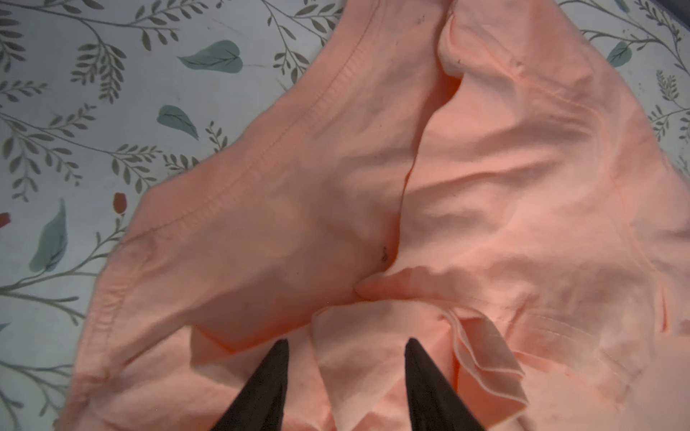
(1) Which is further into the scene, the surface at (433, 68) or the surface at (87, 218)?
Options: the surface at (87, 218) | the surface at (433, 68)
Solution: the surface at (433, 68)
(2) Where along the depth axis is the surface at (479, 214), counting from the camera?
Options: 44.0 cm | 24.8 cm | 14.0 cm
Solution: 14.0 cm
(3) What's the length of the vector from the surface at (78, 47) to the surface at (482, 102)?
Options: 197.3 cm | 45.9 cm | 22.1 cm | 95.1 cm
Solution: 22.1 cm
(4) I want to know how far the surface at (78, 47) is from the camera.
Options: 26.6 cm | 57.0 cm | 12.4 cm
Solution: 12.4 cm
(5) Tell me: the surface at (95, 369) or the surface at (482, 102), which is nearer the camera?
Options: the surface at (482, 102) | the surface at (95, 369)
Solution: the surface at (95, 369)
